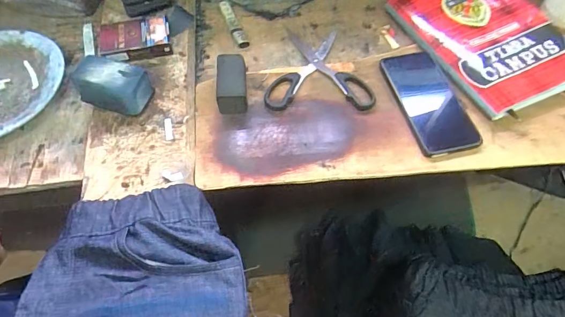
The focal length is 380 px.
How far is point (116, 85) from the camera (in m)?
0.456
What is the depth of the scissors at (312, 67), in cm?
54.8
